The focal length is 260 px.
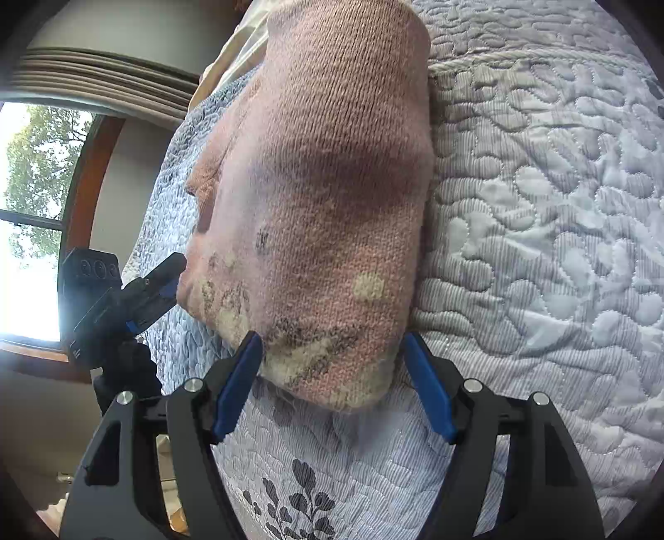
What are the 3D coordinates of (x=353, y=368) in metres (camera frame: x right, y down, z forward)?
(0.009, 0.043, 0.109)

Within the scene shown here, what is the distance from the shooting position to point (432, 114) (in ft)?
0.450

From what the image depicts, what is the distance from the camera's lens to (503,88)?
0.333 ft

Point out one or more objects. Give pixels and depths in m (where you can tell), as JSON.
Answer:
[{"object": "window", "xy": [29, 215]}, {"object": "sweater", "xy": [323, 186], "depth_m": 0.105}]

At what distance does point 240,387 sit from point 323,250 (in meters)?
0.067

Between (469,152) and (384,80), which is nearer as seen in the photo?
(384,80)

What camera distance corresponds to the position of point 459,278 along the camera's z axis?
0.116 metres

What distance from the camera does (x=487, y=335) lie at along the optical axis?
0.100 m

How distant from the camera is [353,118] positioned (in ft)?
0.310

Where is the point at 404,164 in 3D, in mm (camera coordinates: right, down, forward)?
(32, -49, 104)

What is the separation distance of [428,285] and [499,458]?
4.00 inches

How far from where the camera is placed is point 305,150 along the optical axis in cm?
10.0

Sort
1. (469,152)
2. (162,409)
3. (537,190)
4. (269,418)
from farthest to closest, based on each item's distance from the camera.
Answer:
(269,418), (469,152), (537,190), (162,409)

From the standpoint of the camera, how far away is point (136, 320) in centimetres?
18.3

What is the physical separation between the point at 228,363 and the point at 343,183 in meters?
0.088

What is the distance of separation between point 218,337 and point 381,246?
0.215 m

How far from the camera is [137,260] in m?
0.596

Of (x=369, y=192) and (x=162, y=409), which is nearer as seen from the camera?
(x=162, y=409)
